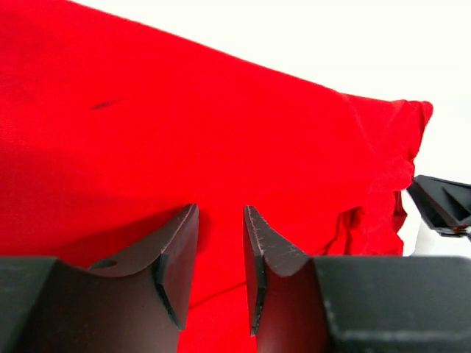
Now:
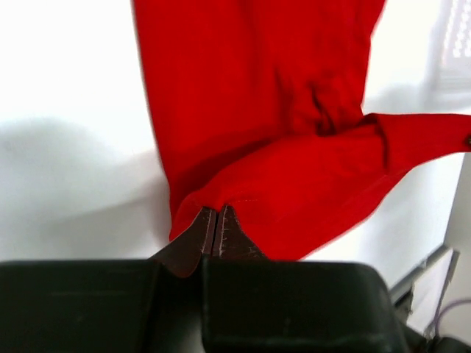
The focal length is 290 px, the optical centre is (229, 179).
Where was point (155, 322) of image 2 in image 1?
on the gripper
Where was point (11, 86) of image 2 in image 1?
out of view
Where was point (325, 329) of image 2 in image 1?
on the gripper
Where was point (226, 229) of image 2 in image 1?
on the gripper
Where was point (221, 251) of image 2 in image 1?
on the gripper
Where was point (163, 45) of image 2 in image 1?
out of view
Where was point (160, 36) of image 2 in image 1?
out of view
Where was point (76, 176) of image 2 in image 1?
out of view
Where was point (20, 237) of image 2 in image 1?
out of view
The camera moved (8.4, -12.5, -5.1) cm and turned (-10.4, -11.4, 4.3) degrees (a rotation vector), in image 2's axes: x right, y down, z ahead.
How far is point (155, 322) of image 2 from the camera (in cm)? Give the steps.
In image 1: it moves with the camera, so can't triangulate
Estimated depth: about 4.1 cm
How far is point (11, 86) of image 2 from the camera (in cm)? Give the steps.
In image 1: out of view, so can't triangulate
Estimated depth: about 13.7 cm
